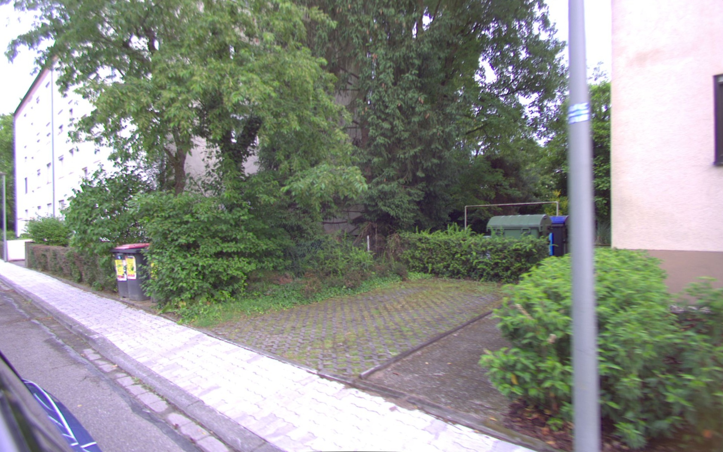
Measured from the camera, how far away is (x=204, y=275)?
6360mm

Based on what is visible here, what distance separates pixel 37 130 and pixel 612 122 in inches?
1485

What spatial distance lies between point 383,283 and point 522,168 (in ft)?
49.0

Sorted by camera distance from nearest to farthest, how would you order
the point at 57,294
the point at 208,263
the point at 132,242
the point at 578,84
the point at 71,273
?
the point at 578,84 < the point at 208,263 < the point at 132,242 < the point at 57,294 < the point at 71,273

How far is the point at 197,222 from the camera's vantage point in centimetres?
629

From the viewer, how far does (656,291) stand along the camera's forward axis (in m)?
2.59

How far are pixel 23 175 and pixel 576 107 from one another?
147ft

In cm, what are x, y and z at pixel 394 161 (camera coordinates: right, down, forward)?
(105, -171, 1036)

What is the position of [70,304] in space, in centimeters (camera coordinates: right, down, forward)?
(-571, 155, 751)

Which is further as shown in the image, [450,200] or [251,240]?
[450,200]

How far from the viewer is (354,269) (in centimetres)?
835

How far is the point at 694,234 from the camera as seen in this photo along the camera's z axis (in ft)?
17.9

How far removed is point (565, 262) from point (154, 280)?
238 inches

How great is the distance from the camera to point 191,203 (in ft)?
21.0

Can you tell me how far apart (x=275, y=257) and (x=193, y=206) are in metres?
1.95

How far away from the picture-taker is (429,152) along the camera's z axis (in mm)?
10532

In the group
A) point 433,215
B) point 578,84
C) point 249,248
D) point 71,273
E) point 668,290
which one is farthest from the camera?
point 433,215

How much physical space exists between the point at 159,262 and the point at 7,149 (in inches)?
2105

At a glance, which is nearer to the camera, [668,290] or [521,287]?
[668,290]

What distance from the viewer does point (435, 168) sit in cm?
1070

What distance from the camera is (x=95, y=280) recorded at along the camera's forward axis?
368 inches

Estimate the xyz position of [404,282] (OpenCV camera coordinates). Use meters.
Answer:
(1.18, 1.34, 9.01)

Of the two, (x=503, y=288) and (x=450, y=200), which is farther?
(x=450, y=200)
